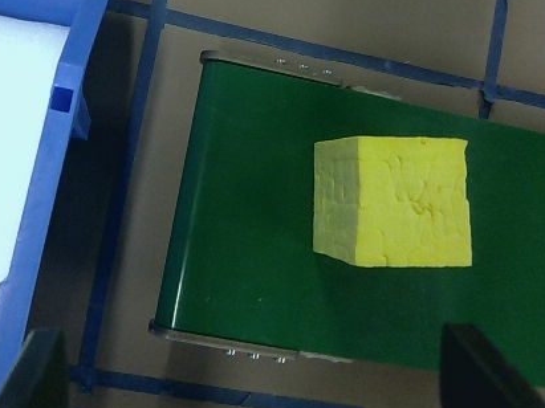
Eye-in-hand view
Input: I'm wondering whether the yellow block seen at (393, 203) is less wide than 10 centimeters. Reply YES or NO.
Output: YES
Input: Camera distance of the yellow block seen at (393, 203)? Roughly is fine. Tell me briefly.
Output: 30 centimeters or so.
